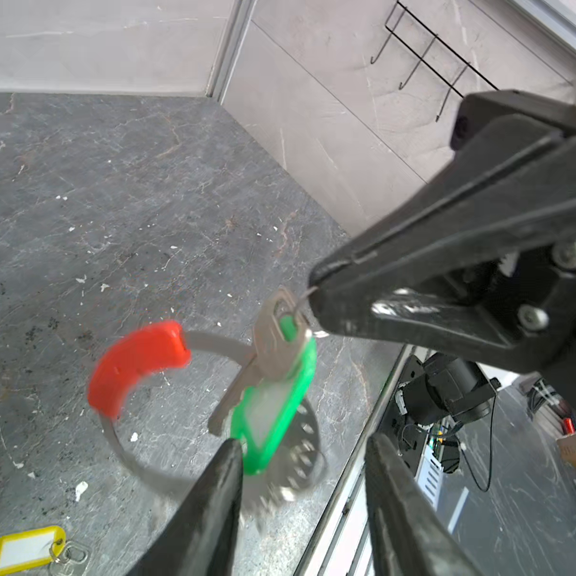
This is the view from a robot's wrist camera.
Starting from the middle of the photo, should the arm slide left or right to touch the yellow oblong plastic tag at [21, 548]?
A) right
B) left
B) left
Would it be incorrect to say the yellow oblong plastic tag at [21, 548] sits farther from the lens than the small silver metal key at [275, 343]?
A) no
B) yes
A) no
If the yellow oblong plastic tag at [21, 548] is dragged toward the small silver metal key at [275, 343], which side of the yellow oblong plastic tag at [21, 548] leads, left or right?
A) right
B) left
A) right
